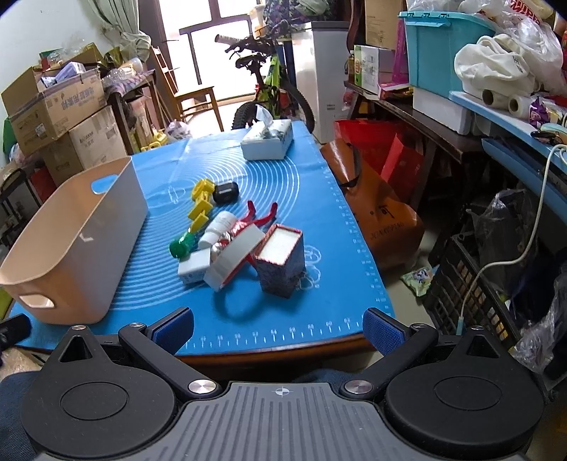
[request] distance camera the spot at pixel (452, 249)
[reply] In camera coordinates, the spot at pixel (452, 249) has a depth of 56.7 cm.
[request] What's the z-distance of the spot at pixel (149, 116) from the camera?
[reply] The spot at pixel (149, 116) has a depth from the camera of 158.1 cm.
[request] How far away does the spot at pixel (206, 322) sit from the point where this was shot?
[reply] The z-distance from the camera to the spot at pixel (206, 322) is 28.3 cm.
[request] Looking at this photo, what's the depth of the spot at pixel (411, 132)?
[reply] The camera sees the spot at pixel (411, 132) at a depth of 92.1 cm.
